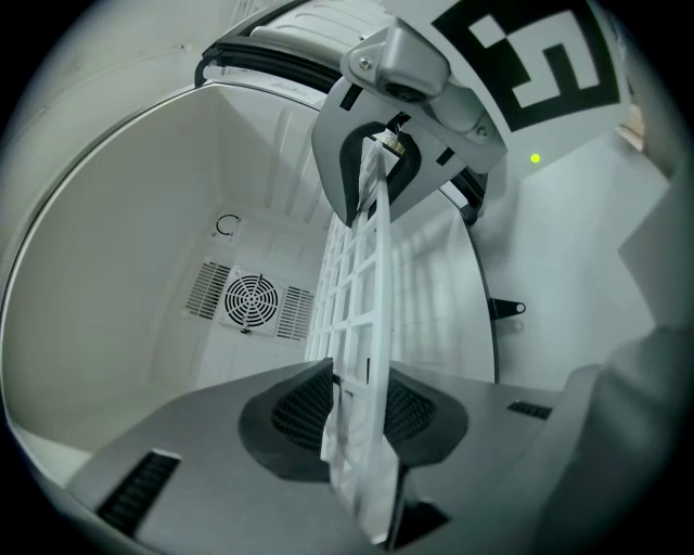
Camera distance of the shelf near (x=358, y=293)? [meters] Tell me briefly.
Roughly 0.12 m.
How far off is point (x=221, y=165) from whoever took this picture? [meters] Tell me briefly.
0.19 m from the camera.
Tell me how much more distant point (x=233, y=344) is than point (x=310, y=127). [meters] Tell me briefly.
Something like 0.04 m.
